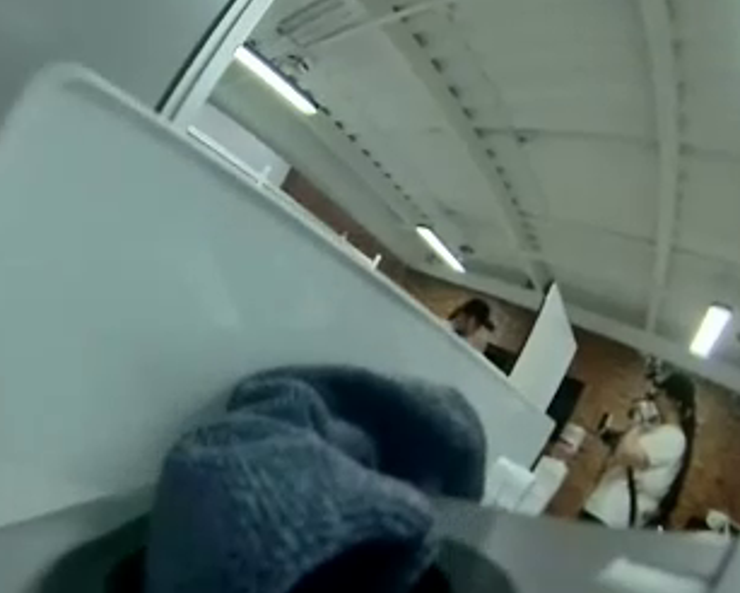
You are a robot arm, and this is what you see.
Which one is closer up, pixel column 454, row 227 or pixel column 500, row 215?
Pixel column 500, row 215.
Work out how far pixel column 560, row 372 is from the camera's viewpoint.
Approximately 2.57 m.
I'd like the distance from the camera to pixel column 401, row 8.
Approximately 1.99 m.
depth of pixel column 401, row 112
Approximately 3.08 m.
